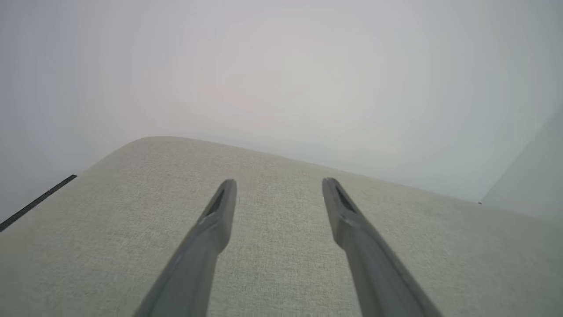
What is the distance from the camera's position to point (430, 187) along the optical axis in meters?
0.694

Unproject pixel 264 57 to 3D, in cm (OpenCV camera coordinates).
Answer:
(-3.8, -22.5, 52.2)

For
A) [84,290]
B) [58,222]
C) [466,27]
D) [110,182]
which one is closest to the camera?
[84,290]

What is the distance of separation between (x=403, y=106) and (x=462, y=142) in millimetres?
234

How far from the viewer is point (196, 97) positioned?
56.7 cm

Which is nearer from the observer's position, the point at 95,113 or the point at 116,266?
the point at 116,266

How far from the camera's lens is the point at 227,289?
0.655 ft

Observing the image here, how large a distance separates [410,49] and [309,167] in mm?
376

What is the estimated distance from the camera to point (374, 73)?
536mm

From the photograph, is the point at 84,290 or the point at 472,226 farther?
the point at 472,226

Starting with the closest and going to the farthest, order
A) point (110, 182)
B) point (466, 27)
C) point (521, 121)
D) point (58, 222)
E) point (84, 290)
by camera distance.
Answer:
point (84, 290)
point (58, 222)
point (110, 182)
point (466, 27)
point (521, 121)

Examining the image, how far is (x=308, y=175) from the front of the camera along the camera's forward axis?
16.03 inches

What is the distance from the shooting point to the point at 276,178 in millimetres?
373

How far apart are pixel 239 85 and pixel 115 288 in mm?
471

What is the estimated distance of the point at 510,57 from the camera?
0.490 metres

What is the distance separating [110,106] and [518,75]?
1.065 m

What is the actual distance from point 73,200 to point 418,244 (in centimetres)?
46.5

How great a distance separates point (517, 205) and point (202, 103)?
113.3 centimetres

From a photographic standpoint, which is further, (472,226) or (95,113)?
(95,113)

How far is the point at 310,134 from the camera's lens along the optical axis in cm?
61.3

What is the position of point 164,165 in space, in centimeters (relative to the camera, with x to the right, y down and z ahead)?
(-19.2, 2.5, 35.9)

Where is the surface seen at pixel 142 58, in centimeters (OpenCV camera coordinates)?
(-33.1, -22.2, 51.5)

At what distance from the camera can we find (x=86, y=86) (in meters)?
0.540
